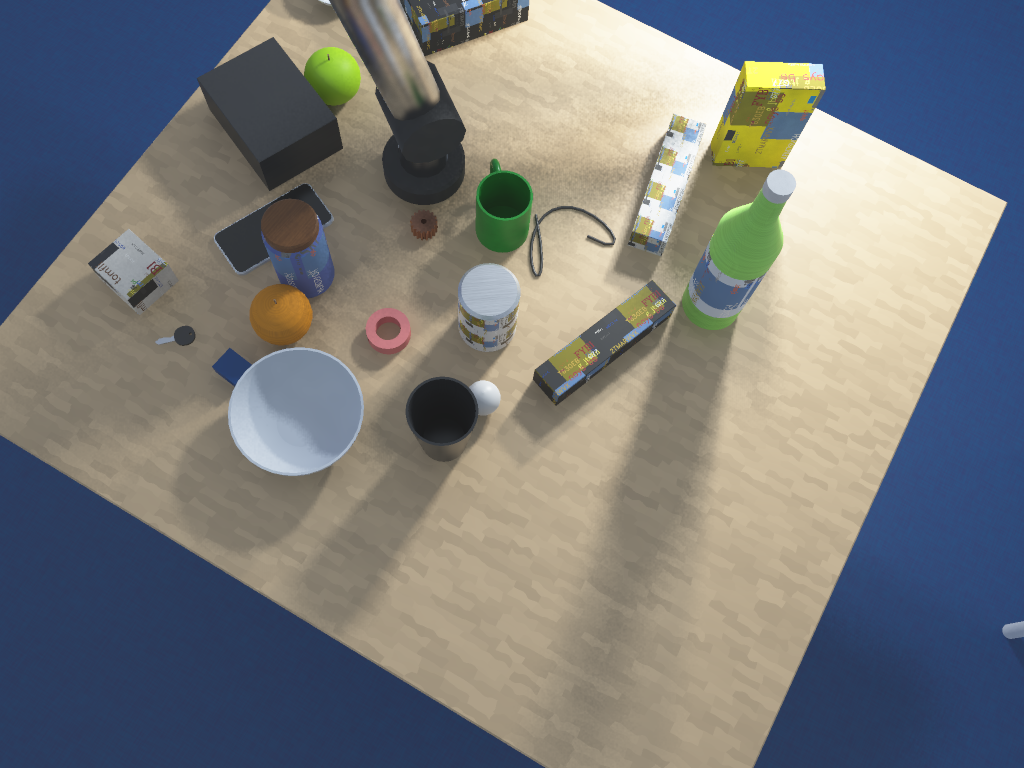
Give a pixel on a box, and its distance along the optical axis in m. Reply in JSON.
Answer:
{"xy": [603, 342], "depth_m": 1.207}

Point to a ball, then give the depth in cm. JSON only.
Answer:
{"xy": [486, 396], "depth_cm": 117.2}

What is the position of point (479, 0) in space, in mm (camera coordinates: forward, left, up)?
(1335, 45, 526)

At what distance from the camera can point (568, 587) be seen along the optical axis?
1143 millimetres

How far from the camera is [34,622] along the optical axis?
183.3 centimetres

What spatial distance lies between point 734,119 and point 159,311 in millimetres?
769

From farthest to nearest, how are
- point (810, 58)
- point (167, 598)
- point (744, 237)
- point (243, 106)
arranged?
1. point (810, 58)
2. point (167, 598)
3. point (243, 106)
4. point (744, 237)

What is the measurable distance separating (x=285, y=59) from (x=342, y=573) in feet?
2.205

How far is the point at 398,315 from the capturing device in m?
1.226

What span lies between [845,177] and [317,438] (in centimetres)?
79.7

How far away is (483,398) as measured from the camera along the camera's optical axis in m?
1.171

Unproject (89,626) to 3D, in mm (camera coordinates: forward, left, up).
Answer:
(1835, 796, -457)

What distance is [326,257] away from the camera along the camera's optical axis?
1.191m

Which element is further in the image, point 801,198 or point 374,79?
point 801,198

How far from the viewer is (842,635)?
189.4 centimetres

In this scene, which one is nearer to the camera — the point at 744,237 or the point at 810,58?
the point at 744,237

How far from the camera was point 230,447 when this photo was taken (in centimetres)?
118.0

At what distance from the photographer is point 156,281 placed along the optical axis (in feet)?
3.964

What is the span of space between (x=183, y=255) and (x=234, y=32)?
4.084ft
